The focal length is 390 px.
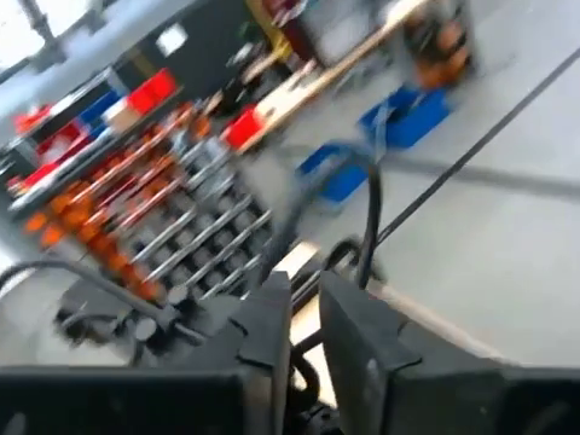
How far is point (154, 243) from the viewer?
7.267 feet

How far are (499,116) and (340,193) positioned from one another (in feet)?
3.584

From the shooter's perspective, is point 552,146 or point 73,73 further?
point 73,73

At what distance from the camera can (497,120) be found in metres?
2.475

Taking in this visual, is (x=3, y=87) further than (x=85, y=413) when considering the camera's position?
Yes

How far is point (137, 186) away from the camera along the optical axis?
86.36 inches

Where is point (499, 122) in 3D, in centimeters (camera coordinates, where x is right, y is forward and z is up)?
(126.7, 244.3, 57.6)

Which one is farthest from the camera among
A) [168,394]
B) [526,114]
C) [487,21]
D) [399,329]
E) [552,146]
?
[487,21]

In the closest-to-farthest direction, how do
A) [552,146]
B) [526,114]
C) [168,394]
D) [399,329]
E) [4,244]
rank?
[168,394] < [399,329] < [552,146] < [526,114] < [4,244]

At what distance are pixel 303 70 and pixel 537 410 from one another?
275.2 cm

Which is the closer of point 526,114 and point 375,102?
point 526,114

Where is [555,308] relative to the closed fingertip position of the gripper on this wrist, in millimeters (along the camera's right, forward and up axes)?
(916, 1295, -299)

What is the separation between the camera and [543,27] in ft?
10.020

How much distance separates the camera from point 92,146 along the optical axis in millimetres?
2044

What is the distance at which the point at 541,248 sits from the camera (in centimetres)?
161.8

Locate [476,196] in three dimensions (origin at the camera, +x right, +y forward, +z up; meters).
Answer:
(0.957, 2.069, 0.109)

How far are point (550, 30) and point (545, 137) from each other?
138.6cm

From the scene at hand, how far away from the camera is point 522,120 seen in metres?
2.342

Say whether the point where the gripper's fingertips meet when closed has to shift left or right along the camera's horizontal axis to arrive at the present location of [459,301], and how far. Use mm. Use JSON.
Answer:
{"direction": "right", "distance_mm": 686}

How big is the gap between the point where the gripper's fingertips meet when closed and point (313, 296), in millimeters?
681

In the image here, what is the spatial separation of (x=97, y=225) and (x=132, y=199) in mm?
269

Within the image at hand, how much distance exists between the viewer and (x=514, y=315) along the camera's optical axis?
146.4 cm

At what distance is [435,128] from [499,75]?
0.609m

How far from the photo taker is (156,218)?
2.257m

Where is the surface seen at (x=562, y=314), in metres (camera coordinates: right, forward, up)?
(0.921, 1.372, -0.331)

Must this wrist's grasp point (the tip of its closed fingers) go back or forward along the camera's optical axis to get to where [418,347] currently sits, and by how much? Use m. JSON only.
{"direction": "back", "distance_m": 0.045}
